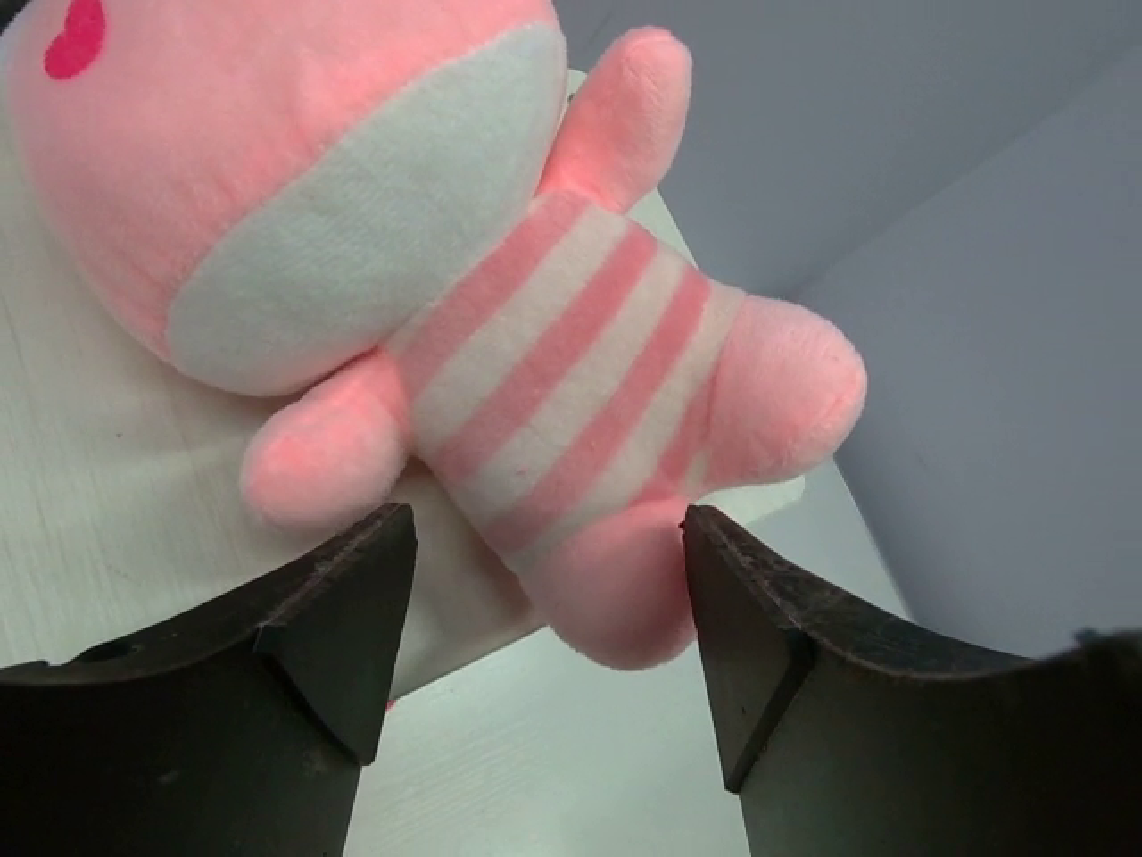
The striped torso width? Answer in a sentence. The striped torso is roughly 7.4 centimeters across.
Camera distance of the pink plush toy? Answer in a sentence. The pink plush toy sits 11.7 centimeters from the camera.
